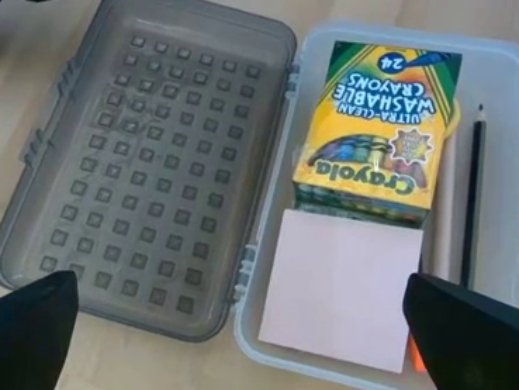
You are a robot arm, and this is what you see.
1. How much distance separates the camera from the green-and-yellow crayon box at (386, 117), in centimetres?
The range from the camera to the green-and-yellow crayon box at (386, 117) is 25.1 centimetres.
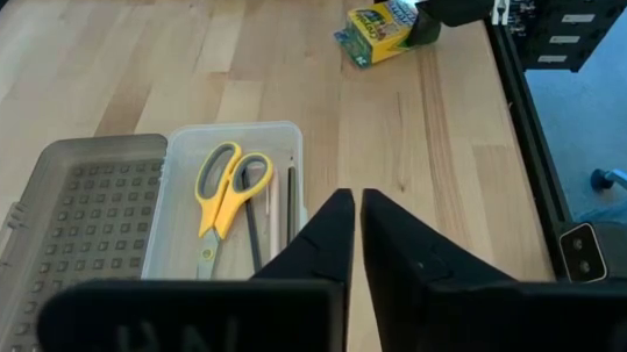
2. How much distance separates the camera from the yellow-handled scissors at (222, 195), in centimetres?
The range from the camera to the yellow-handled scissors at (222, 195) is 35.3 centimetres.
